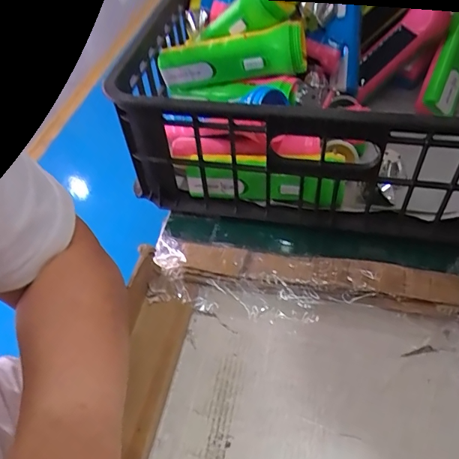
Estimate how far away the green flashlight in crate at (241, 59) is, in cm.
47.6
